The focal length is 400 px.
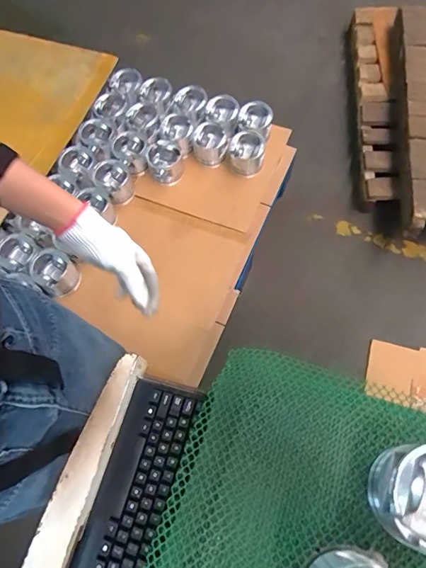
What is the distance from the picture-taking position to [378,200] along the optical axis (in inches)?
57.33

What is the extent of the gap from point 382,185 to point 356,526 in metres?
1.25

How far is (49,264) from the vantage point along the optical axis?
1169 mm

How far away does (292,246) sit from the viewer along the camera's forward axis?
1766 millimetres

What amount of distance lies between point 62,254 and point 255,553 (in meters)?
0.94

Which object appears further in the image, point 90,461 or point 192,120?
point 192,120

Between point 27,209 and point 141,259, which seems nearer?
point 27,209

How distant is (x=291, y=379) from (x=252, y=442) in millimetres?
100

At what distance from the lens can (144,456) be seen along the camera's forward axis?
0.61 metres

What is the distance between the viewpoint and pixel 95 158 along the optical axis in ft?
4.18

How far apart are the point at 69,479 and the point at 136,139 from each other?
102.7 centimetres

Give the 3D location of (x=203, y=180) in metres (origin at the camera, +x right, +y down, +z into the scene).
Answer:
(-0.033, -0.360, 1.397)

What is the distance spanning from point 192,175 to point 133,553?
1.14 metres

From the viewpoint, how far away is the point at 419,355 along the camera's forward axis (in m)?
1.32

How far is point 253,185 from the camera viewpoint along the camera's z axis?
141.1 centimetres

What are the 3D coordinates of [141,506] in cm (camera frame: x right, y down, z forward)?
(-10.4, 32.1, 57.9)

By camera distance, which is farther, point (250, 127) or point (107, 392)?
point (250, 127)

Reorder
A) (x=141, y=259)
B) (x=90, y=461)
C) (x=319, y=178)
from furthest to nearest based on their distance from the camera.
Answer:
(x=319, y=178) → (x=90, y=461) → (x=141, y=259)

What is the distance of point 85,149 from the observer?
4.214 ft

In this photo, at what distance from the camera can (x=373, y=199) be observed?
1.44 meters

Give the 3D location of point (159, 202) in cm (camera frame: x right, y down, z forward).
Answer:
(-17.1, -26.2, 128.4)

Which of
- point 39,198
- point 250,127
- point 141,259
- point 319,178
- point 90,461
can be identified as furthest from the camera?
point 319,178

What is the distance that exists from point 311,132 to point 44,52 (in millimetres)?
1125
